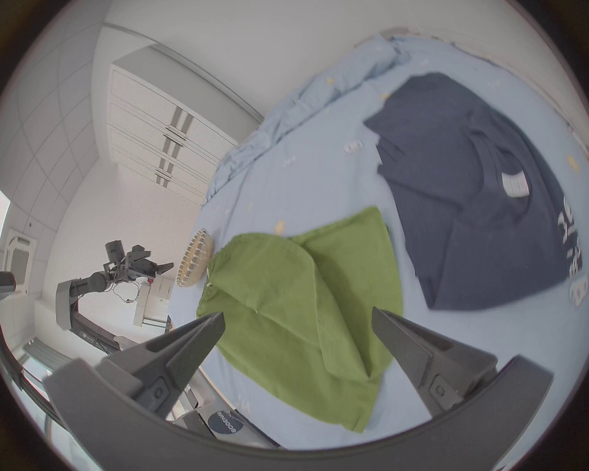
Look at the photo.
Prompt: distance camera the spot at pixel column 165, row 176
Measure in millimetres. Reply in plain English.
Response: The spot at pixel column 165, row 176 sits about 1697 mm away.

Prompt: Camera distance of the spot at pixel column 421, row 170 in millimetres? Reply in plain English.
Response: The depth is 177 mm.

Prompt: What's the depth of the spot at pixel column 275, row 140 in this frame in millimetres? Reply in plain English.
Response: About 628 mm from the camera.

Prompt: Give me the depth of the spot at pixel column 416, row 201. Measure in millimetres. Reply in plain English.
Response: Somewhere near 176 mm.

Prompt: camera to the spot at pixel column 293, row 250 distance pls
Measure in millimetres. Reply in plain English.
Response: 262 mm.

